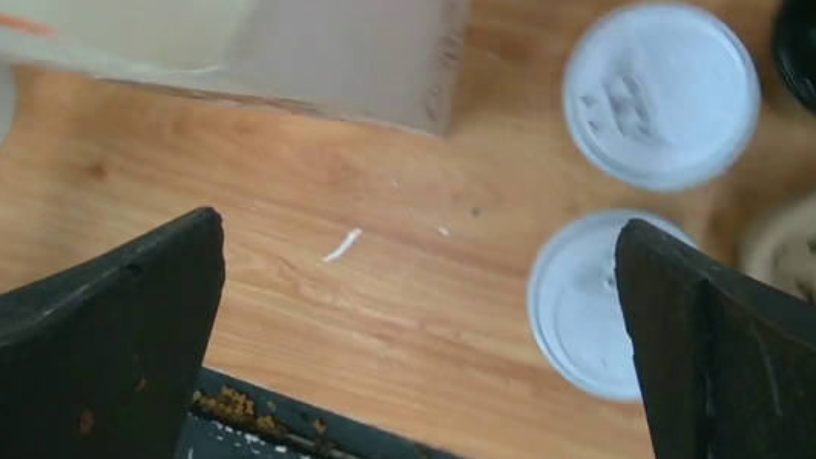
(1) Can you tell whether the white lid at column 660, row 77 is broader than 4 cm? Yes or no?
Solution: Yes.
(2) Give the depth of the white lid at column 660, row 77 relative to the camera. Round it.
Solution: 31 cm.
